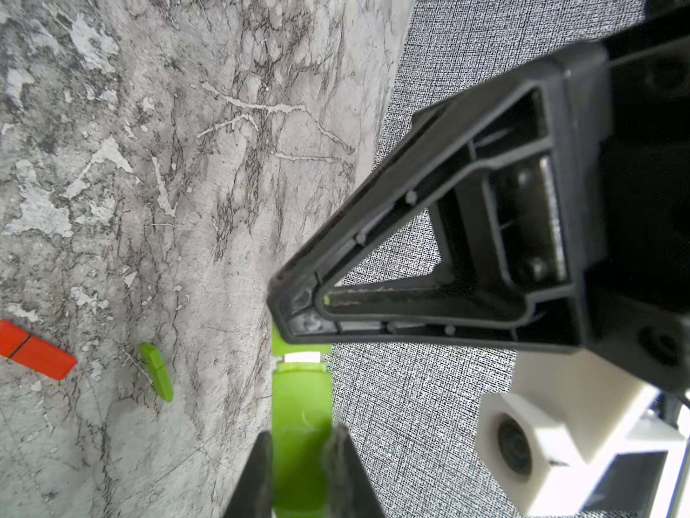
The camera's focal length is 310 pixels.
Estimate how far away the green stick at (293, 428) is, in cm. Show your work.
True span: about 1.7 cm
Opposite edges: (272, 428), (331, 428)
Span in the image = 331 - 272 = 59 px
Distance = focal length * true span / span in the image = 310 * 1.7 / 59 = 8.9 cm
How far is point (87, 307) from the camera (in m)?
0.24
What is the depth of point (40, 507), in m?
0.24
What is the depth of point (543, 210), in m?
0.07
